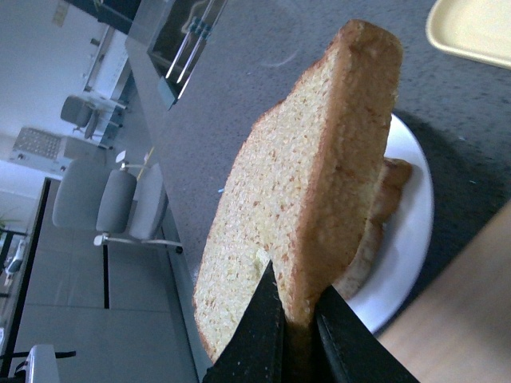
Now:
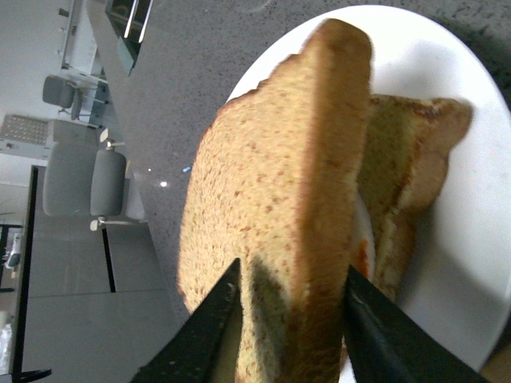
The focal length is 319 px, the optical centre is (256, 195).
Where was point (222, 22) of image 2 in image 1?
[262, 85]
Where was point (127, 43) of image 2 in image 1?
[168, 83]
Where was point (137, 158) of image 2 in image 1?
[172, 179]
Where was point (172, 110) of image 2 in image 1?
[211, 143]
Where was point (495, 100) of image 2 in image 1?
[424, 162]
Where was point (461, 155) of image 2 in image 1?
[408, 188]
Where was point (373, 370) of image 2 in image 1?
on the gripper
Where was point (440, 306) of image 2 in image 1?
[393, 266]
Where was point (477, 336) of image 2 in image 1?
[408, 276]
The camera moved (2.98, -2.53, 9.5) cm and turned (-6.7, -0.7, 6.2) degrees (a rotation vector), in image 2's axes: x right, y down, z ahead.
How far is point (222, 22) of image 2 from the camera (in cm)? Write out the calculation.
Same point in image 1: (262, 85)
Lens distortion: small
With the camera's turn undone = (262, 85) rotated by (6.7, 0.7, -6.2) degrees = (252, 41)
Disparity in x = 252 - 222 = 30 px
Pixels from centre = 252 - 256 = -4 px
Depth = (focal length × move right - pixels from centre × move ahead) / disparity = (319 × 2.98 - (-4) × 9.5) / 30 = (950.62 - (-38)) / 30 = 988.62 / 30 = 33.0 cm
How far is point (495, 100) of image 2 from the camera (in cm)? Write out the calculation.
Same point in image 1: (424, 162)
Lens distortion: small
With the camera's turn undone = (424, 162) rotated by (6.7, 0.7, -6.2) degrees = (426, 104)
Disparity in x = 426 - 495 = -69 px
Pixels from centre = 426 - 256 = 170 px
Depth = (focal length × move right - pixels from centre × move ahead) / disparity = (319 × 2.98 - 170 × 9.5) / (-69) = (950.62 - 1615) / (-69) = -664.38 / (-69) = 9.6 cm
